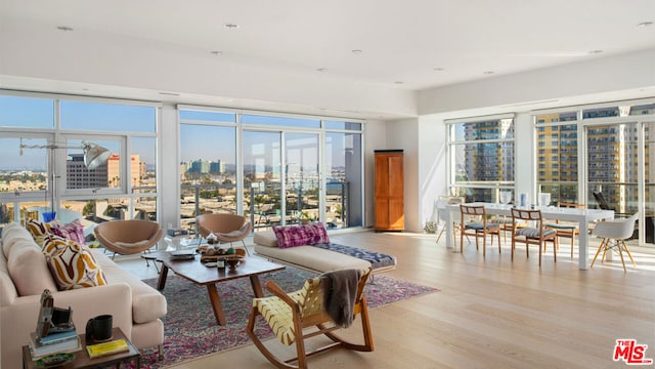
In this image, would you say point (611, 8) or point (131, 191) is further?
point (131, 191)

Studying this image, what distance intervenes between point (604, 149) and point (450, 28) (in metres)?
4.55

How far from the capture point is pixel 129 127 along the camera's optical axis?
23.8 ft

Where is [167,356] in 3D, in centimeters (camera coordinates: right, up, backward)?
(-121, -130, -344)

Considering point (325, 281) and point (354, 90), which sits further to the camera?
point (354, 90)

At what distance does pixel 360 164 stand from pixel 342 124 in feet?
3.37

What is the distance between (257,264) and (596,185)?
659cm

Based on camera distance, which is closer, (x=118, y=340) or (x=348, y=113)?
(x=118, y=340)

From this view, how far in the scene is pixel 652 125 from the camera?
24.6 ft

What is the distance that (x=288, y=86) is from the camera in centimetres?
775

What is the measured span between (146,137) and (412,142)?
18.3ft

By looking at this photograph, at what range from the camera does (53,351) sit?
2.29m

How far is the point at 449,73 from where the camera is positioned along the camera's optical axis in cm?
788

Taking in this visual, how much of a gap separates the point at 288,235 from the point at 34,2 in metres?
3.71

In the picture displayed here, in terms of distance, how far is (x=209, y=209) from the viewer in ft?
26.8

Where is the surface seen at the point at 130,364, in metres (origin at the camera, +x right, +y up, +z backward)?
(-1.42, -1.30, -3.28)

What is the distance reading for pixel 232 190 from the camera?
8406 millimetres

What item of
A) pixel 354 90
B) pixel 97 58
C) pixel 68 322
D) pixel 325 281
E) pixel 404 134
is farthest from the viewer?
pixel 404 134

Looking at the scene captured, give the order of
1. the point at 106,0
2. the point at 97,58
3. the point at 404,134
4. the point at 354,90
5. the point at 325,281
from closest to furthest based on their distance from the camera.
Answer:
the point at 325,281 → the point at 106,0 → the point at 97,58 → the point at 354,90 → the point at 404,134

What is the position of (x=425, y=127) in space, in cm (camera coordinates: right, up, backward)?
(218, 127, -1015)

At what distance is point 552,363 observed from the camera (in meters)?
3.24

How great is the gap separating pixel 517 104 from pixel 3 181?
822 cm

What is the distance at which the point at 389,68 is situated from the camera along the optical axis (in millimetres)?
7457
